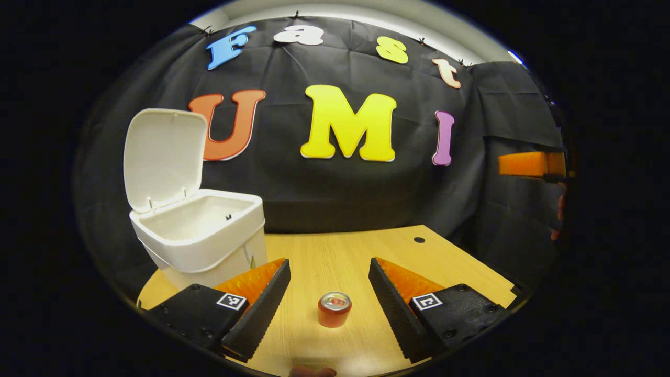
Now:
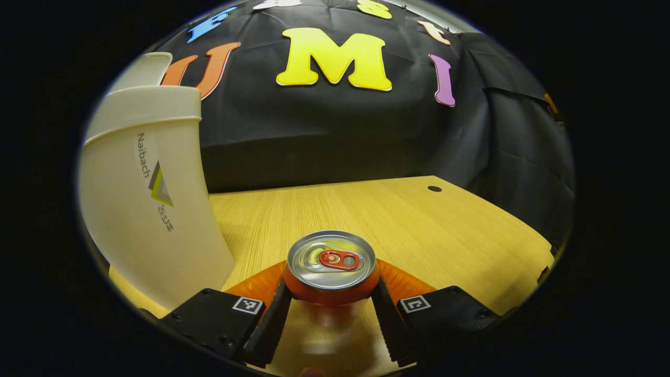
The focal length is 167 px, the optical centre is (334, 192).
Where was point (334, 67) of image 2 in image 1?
[349, 140]
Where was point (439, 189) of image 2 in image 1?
[423, 240]
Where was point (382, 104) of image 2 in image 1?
[385, 173]
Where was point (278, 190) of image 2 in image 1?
[296, 237]
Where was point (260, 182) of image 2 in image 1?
[282, 229]
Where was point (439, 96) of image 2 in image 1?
[436, 158]
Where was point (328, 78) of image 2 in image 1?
[343, 152]
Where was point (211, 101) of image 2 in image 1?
[243, 159]
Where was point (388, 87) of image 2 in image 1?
[391, 157]
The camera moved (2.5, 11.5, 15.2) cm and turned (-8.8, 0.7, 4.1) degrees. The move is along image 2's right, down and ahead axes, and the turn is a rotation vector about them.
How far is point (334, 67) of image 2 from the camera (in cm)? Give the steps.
In image 1: (349, 140)
Lens distortion: too large to triangulate
Depth by eye ≈ 34.2 cm
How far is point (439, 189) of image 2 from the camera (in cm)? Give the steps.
In image 1: (423, 240)
Lens distortion: too large to triangulate
Depth by eye ≈ 47.9 cm
